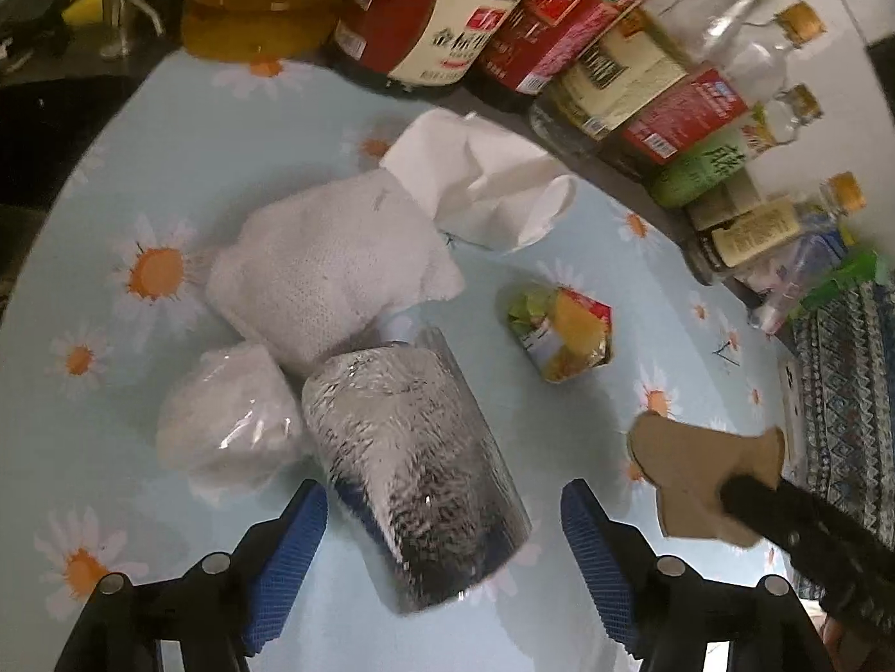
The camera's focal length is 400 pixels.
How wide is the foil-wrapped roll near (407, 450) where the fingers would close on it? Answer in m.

0.05

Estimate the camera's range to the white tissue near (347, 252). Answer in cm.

12

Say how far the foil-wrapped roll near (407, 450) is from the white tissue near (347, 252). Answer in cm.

7

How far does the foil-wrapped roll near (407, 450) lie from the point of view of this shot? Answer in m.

0.11

